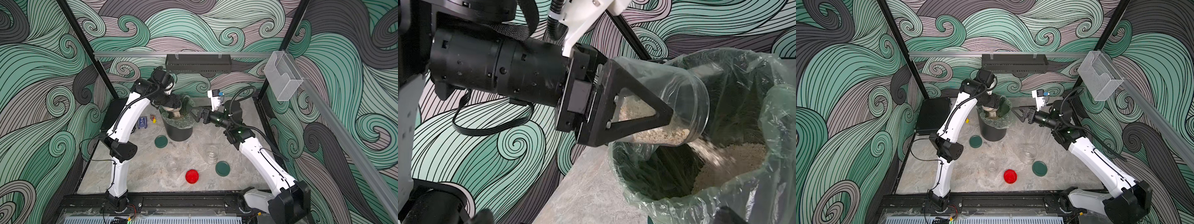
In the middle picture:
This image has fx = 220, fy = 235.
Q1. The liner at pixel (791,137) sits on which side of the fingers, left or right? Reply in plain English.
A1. The liner at pixel (791,137) lies to the gripper's right.

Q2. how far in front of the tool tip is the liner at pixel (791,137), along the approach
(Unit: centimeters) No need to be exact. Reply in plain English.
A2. Moving straight along its axis, the tool tip reaches the level of the liner at pixel (791,137) after 8 cm.

